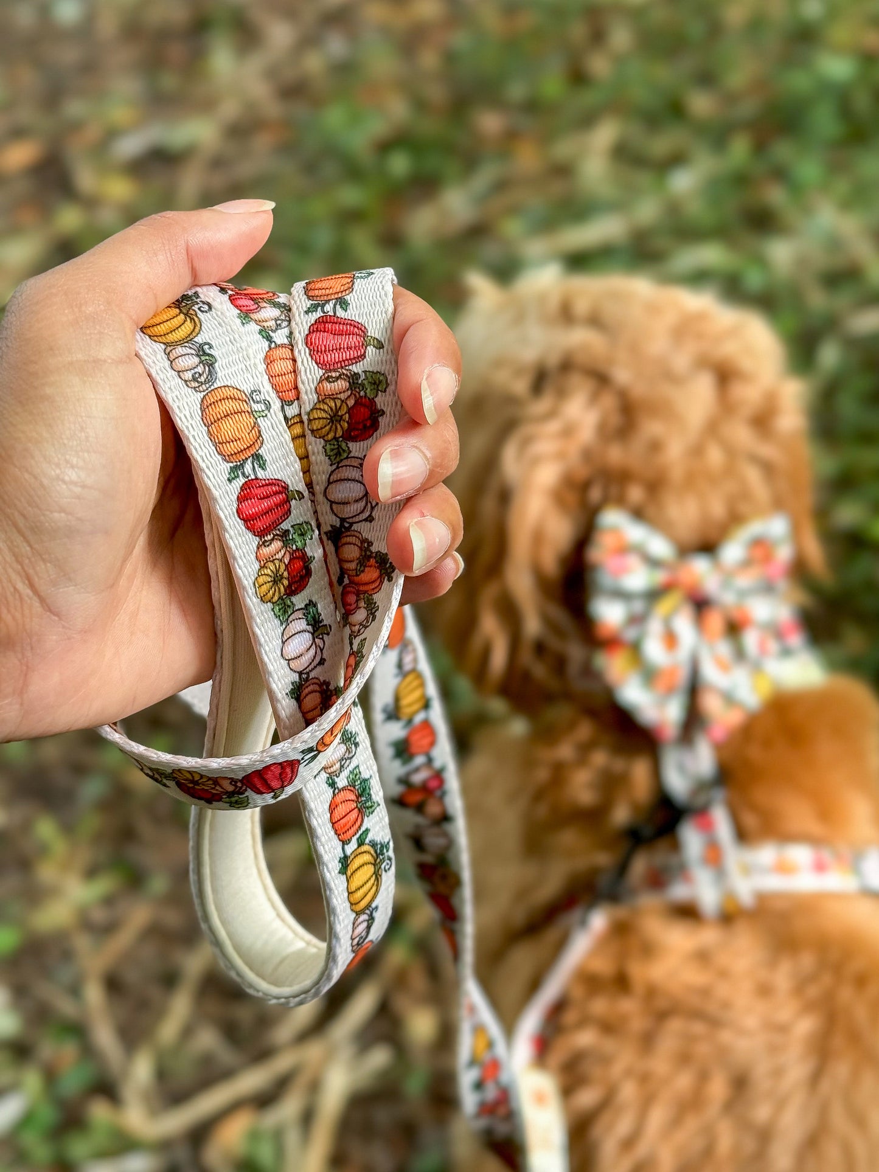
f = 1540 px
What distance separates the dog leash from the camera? Estimated at 0.439 m.
